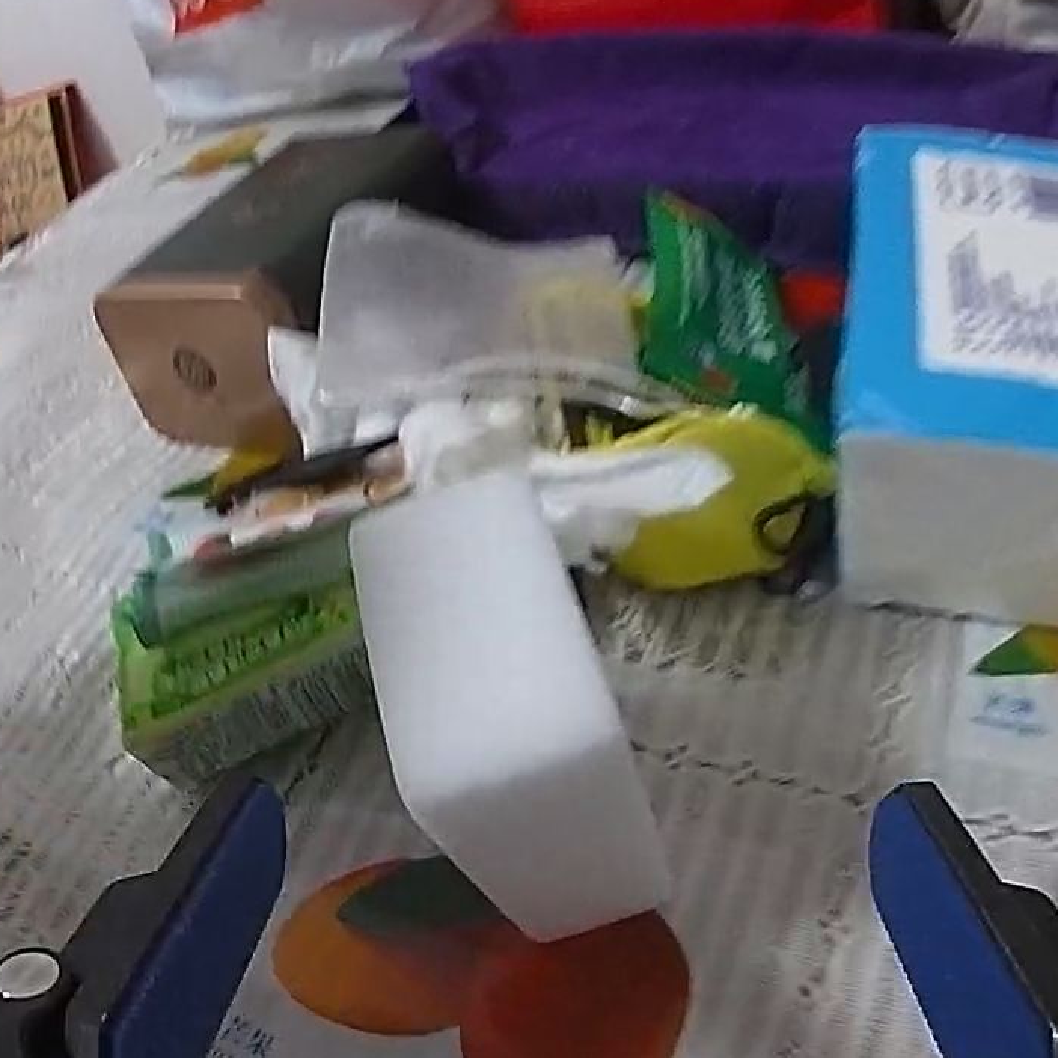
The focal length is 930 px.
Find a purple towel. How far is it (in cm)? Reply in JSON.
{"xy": [745, 122], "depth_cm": 42.2}
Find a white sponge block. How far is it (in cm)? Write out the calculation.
Position in the image: (510, 755)
Opposite edges: (388, 750), (603, 677)
Size in the image = √((603 − 388)² + (750 − 677)²) = 227 px
Real size ≈ 2.9 cm
Depth = focal length × real size / size in the image = 930 × 2.9 / 227 = 11.9 cm
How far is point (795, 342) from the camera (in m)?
0.261
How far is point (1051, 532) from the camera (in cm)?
18.0
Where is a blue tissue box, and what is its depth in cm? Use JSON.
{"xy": [1037, 463], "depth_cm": 16.8}
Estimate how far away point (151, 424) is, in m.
0.304
